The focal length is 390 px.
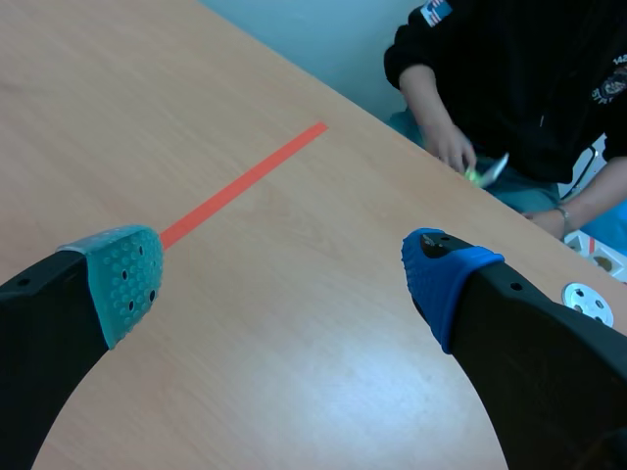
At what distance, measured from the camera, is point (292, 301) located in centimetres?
42.2

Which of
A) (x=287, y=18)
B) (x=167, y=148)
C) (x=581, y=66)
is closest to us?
(x=167, y=148)

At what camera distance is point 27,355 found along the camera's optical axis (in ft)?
0.262

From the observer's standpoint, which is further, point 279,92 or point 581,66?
point 581,66

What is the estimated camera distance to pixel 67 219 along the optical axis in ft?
1.331

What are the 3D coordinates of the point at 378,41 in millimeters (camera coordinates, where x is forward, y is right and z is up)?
(1017, 157, 511)

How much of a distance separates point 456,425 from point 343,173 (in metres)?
0.346

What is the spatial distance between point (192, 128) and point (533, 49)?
634 millimetres

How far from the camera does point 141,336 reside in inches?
14.16

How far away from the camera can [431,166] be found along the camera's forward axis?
2.042ft

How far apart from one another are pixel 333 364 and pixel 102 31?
0.614 m

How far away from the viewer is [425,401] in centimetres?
39.5

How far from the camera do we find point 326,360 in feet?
1.292

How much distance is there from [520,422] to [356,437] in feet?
1.038

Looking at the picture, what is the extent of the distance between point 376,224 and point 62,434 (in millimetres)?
395

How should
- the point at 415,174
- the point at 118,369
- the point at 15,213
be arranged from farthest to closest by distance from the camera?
1. the point at 415,174
2. the point at 15,213
3. the point at 118,369

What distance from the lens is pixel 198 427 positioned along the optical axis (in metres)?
0.330

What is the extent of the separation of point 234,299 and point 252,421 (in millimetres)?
121

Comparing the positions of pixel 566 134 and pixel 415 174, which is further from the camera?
pixel 566 134

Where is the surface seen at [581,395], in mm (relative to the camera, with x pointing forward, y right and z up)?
(65, 45, -28)

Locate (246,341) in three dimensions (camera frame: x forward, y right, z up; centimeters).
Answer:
(38.4, -7.3, -10.9)

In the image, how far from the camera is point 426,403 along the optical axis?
0.394 m

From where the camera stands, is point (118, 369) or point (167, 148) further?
point (167, 148)
